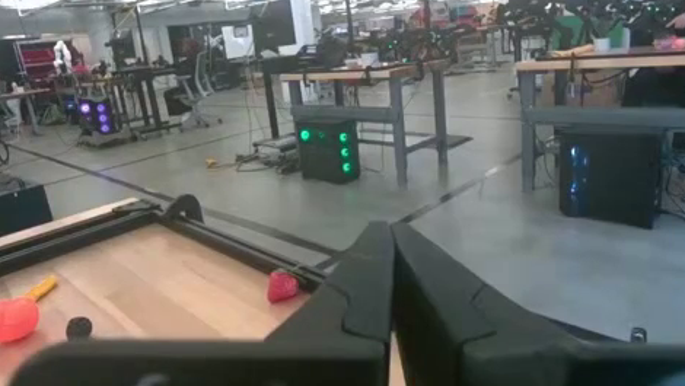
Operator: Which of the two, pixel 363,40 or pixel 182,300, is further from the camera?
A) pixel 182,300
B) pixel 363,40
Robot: B
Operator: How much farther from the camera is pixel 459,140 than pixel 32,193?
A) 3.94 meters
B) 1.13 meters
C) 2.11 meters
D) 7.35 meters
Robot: C
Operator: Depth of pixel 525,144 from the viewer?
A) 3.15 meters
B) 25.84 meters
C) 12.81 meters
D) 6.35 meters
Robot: A
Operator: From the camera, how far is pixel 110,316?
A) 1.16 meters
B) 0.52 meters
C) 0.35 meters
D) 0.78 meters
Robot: B
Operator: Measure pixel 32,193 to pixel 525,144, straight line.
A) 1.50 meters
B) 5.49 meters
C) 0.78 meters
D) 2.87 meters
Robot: D
